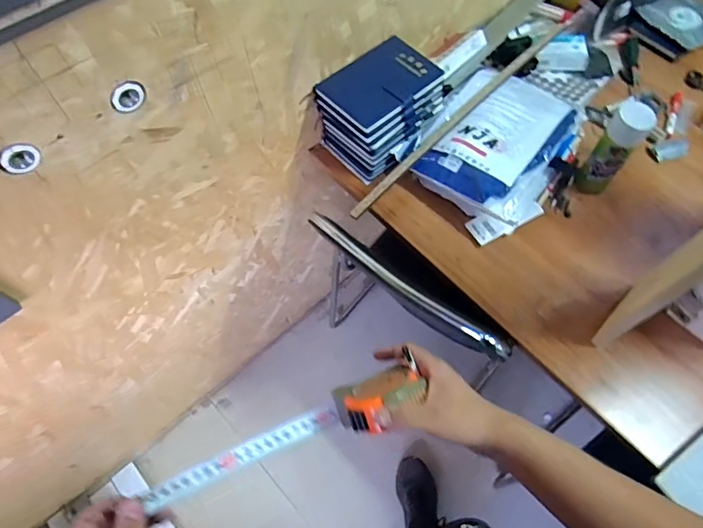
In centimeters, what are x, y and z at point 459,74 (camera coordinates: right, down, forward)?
(22.8, -39.7, 98.4)

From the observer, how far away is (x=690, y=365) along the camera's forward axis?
777 millimetres

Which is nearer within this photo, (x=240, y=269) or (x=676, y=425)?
(x=676, y=425)

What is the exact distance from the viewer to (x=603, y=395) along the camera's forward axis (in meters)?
0.758

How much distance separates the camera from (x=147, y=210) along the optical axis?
2.663ft

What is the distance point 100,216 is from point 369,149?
44.9 centimetres

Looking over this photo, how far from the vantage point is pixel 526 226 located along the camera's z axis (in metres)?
0.899

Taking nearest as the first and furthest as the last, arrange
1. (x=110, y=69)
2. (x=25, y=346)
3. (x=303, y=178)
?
(x=110, y=69)
(x=25, y=346)
(x=303, y=178)

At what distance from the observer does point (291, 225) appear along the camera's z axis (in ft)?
3.786

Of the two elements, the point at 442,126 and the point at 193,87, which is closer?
the point at 193,87

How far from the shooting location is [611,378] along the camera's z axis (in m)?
0.768

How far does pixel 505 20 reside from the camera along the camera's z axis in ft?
3.660

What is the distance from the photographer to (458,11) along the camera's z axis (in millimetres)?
1021

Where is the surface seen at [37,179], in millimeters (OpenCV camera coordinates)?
(-397, -108, 638)

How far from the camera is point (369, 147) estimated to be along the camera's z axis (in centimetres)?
86.6

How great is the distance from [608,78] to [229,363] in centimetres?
124.3

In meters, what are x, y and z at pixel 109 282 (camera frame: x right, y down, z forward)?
(-0.416, 0.031, 0.864)

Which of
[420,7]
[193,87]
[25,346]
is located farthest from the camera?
[420,7]

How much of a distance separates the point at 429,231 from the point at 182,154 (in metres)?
0.448

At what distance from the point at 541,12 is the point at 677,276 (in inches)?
27.83

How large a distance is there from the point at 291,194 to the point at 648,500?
33.86 inches

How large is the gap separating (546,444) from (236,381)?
1.187 metres

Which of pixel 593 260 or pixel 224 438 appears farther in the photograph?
pixel 224 438
